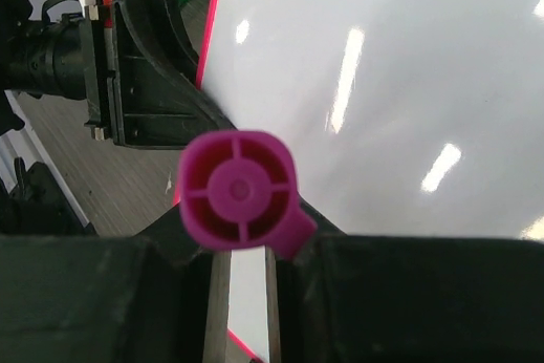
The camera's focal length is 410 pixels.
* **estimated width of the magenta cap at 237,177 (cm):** 1.8
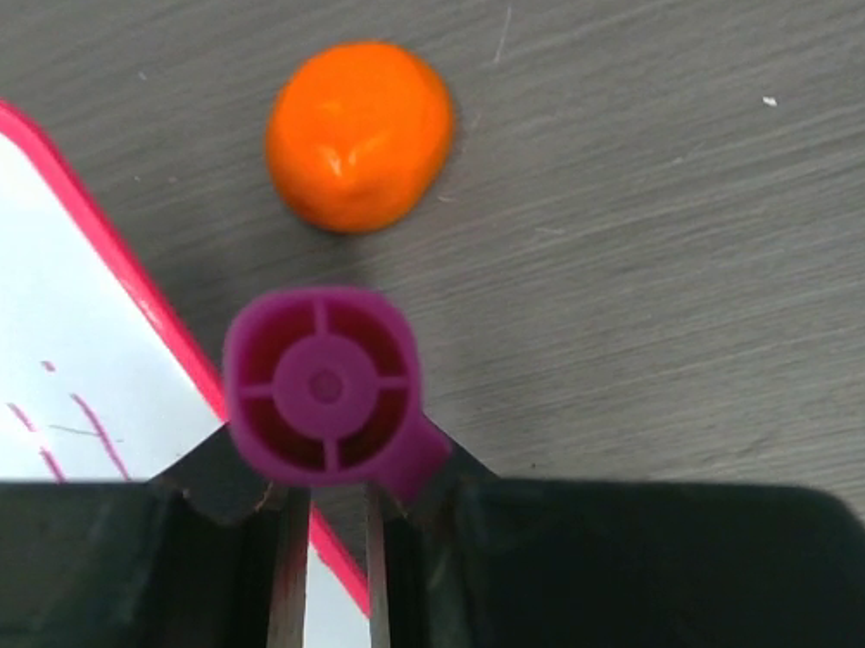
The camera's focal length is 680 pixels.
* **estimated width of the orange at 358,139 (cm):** 7.3
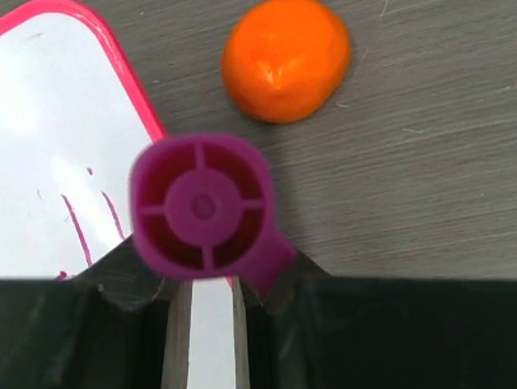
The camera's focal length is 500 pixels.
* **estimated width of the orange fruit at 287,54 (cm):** 8.0
